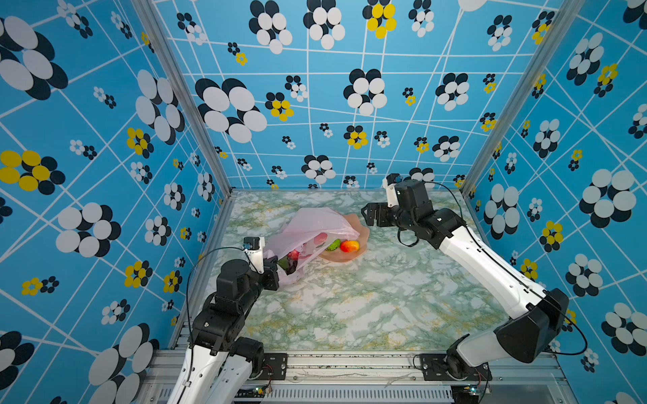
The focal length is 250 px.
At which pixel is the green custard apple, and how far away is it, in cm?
(335, 244), 96.4 cm
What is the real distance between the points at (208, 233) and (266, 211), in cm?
26.8
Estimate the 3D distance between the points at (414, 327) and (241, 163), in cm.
98.5
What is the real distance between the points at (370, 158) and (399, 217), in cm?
56.3
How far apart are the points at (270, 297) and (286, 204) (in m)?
0.44
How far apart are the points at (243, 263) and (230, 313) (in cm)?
10.1
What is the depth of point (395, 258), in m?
0.99
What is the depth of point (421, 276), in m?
0.94
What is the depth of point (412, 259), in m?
0.98
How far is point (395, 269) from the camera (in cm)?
96.7
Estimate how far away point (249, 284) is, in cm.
54.6
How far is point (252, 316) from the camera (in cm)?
85.4
